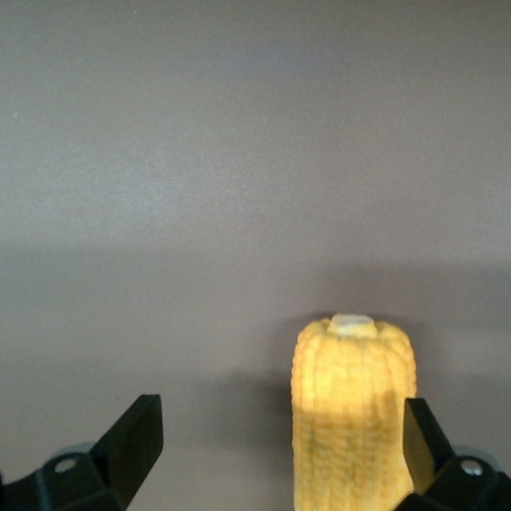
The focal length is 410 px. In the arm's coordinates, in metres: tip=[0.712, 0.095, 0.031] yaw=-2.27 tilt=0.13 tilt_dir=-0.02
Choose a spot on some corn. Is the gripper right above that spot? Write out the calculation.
Corn: pixel (353, 411)
Going straight down, the gripper lands at: (286, 405)
Error right in the image ≈ 0.026 m
Error up in the image ≈ 0.003 m
Image right, in the arm's axes = (cos(yaw), sin(yaw)) = (cos(-2.27), sin(-2.27)) = (-0.644, -0.765)
Image up, in the arm's axes = (-sin(yaw), cos(yaw)) = (0.765, -0.644)
Move = error right × image right + error up × image up = 0.026 × (-0.644, -0.765) + 0.003 × (0.765, -0.644) = (-0.014, -0.022) m
New position = tip + move = (0.712, 0.095) + (-0.014, -0.022) = (0.698, 0.073) m
Distance to move = √((-0.014)² + (-0.022)²) = 0.026 m
Lined up (within 0.02 m)? 0.026 ≥ 0.02, so no
